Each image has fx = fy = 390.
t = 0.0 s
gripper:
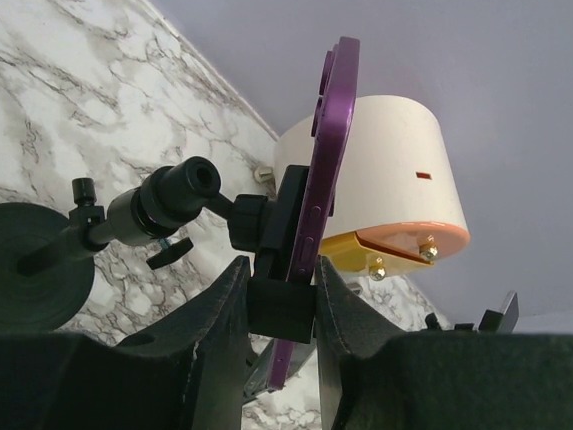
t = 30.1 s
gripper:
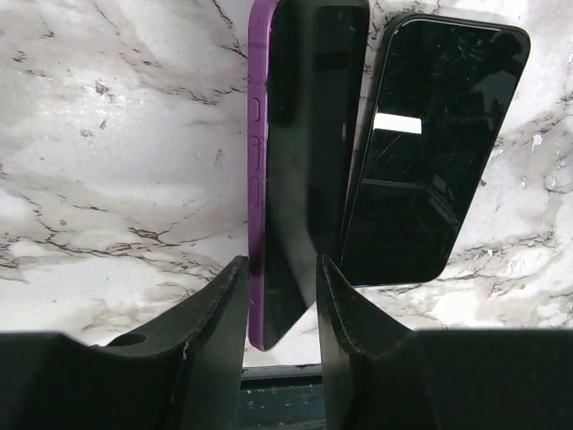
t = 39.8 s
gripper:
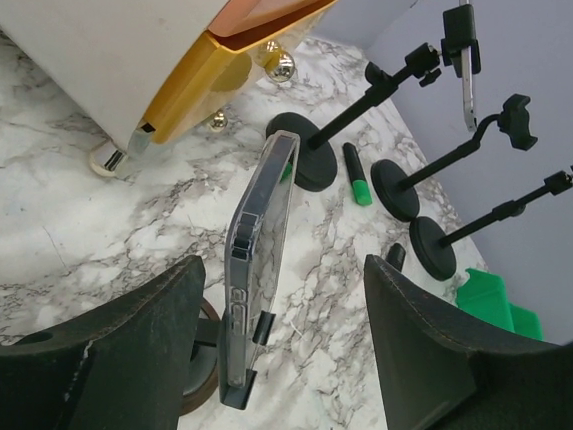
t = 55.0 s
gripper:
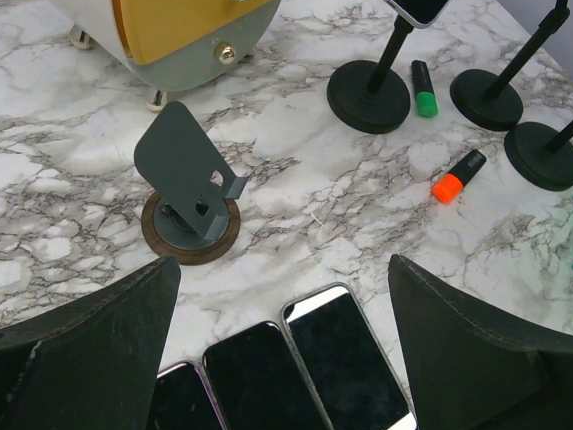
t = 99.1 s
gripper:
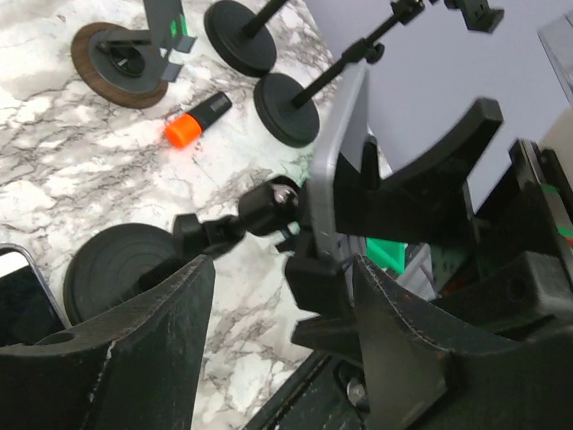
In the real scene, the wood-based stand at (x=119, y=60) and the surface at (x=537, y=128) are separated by 589 millimetres, point to point.
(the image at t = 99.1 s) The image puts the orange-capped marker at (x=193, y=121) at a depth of 417 millimetres.
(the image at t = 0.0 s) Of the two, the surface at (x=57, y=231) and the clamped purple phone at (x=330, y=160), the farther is the surface at (x=57, y=231).
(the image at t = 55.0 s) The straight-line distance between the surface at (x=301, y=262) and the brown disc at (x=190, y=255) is 107 millimetres.
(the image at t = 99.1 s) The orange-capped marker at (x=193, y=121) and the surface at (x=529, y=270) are 361 millimetres apart.
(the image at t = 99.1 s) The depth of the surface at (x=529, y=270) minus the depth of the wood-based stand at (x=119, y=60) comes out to -259 millimetres.
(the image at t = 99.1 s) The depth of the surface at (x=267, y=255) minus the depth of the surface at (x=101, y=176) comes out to 99 millimetres.
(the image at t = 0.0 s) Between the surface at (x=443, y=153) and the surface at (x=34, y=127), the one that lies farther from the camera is the surface at (x=443, y=153).
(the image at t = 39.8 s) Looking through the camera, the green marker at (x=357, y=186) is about 552 millimetres away.
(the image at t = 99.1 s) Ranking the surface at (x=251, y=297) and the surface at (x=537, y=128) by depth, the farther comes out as the surface at (x=537, y=128).
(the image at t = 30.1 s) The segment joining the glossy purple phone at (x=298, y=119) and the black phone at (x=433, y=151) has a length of 81 millimetres.
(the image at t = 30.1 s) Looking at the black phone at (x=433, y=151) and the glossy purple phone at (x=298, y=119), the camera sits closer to the glossy purple phone.
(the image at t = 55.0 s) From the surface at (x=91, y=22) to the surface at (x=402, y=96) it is 365 millimetres.
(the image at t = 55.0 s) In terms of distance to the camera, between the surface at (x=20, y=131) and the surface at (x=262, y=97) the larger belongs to the surface at (x=262, y=97).
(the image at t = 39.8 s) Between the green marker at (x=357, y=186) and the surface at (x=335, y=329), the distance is 220 millimetres.
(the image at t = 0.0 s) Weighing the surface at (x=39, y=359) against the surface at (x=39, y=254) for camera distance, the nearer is the surface at (x=39, y=359).
